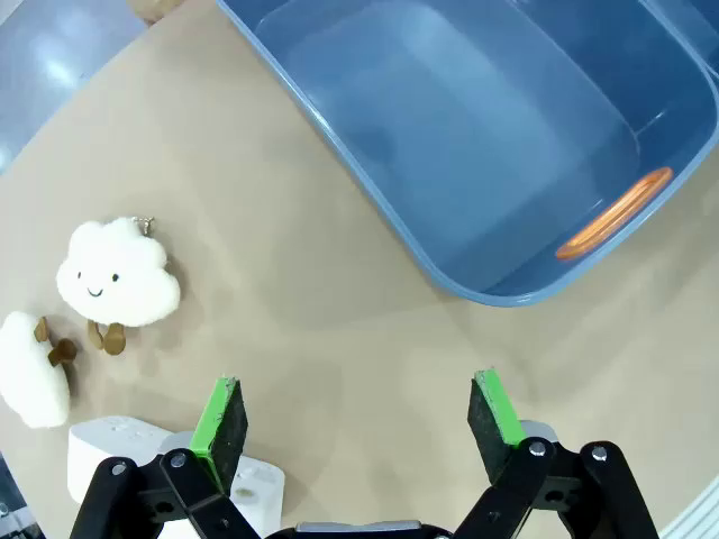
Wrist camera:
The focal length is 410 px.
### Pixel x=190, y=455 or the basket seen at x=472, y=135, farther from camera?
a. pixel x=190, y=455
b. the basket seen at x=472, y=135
b

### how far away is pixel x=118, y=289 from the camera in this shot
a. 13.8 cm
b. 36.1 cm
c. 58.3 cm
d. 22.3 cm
d

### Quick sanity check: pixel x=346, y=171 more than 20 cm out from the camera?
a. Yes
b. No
a

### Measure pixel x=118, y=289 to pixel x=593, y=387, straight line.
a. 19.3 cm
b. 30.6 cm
b

